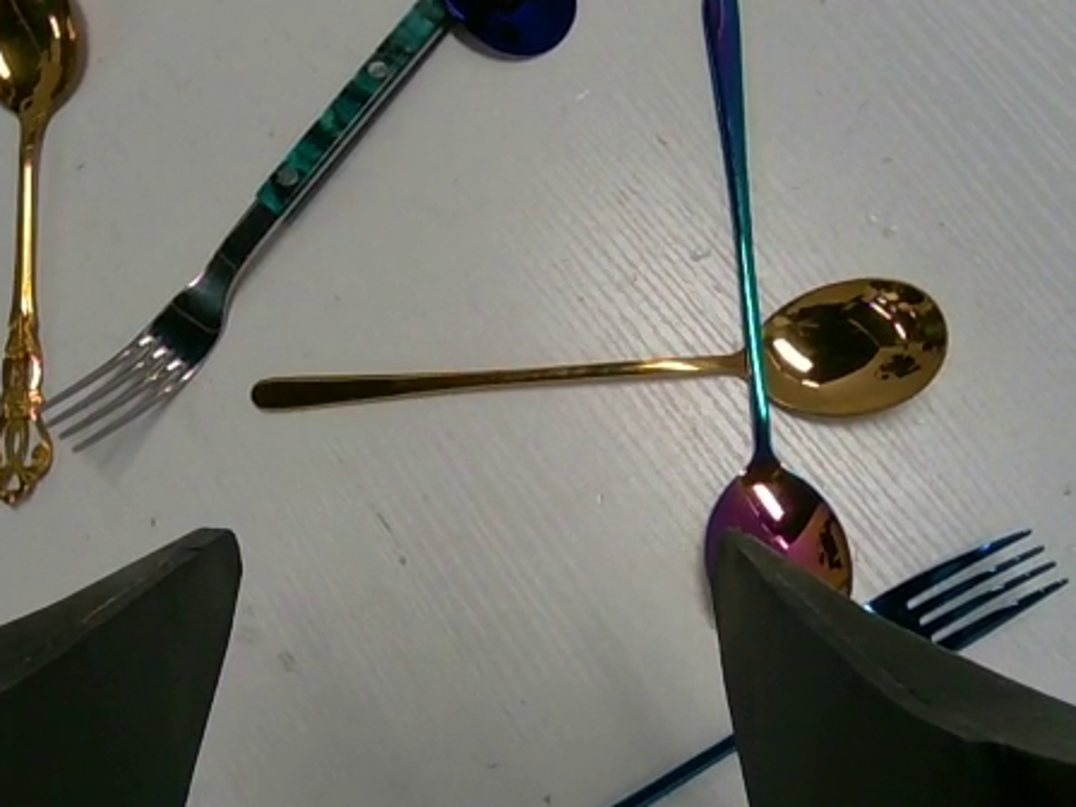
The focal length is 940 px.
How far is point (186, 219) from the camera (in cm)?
32.2
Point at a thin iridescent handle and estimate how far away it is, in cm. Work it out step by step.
Location: (284, 190)
Endpoints: (217, 272), (442, 3)
Size in the image = sqrt((442 - 217)^2 + (272 - 3)^2) = 351 px
Actual size ≈ 11.6 cm
Distance from the camera = focal length * actual size / size in the image = 940 * 11.6 / 351 = 31.1 cm
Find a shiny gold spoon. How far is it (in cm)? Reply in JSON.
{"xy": [18, 10], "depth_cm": 32.0}
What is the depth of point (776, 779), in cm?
11.6
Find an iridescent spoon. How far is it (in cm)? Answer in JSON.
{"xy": [776, 507], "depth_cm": 25.8}
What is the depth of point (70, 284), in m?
0.33
